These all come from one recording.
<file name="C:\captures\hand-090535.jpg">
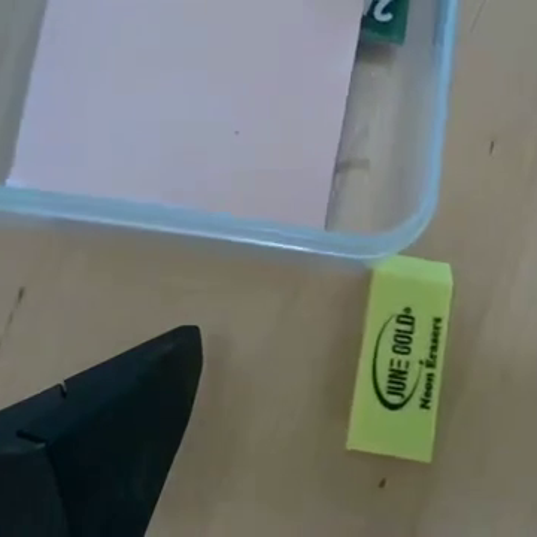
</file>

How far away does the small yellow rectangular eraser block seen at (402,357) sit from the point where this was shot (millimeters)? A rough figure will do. 120 millimetres.
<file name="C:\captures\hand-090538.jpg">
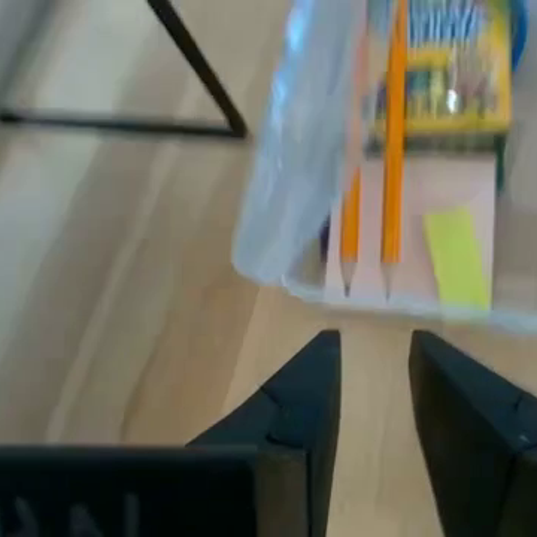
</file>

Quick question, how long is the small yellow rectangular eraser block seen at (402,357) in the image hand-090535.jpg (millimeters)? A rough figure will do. 49 millimetres.
